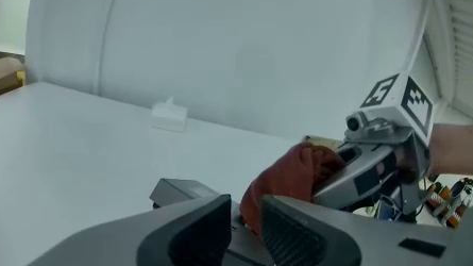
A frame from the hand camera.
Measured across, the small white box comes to 102 millimetres.
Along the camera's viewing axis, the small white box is 424 millimetres out.
